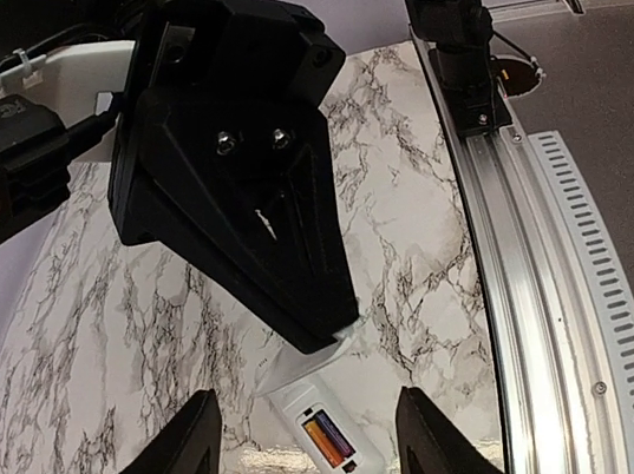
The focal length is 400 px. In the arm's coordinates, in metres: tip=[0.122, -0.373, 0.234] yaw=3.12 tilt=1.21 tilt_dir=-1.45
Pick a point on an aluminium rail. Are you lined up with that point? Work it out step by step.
Aluminium rail: at (509, 265)
Where the gripper would land if it went straight down: (412, 468)
Error right in the image ≈ 0.111 m
Error up in the image ≈ 0.152 m
Image right, in the arm's axes = (cos(yaw), sin(yaw)) = (cos(3.12), sin(3.12)) = (-1.000, 0.022)
Image up, in the arm's axes = (-sin(yaw), cos(yaw)) = (-0.022, -1.000)
Move = error right × image right + error up × image up = 0.111 × (-1.000, 0.022) + 0.152 × (-0.022, -1.000) = (-0.114, -0.150) m
Goal = tip + move = (0.122, -0.373) + (-0.114, -0.150) = (0.008, -0.523) m
Length of the move = √((-0.114)² + (-0.150)²) = 0.188 m
Lined up (within 0.02 m)? 0.188 ≥ 0.02, so no
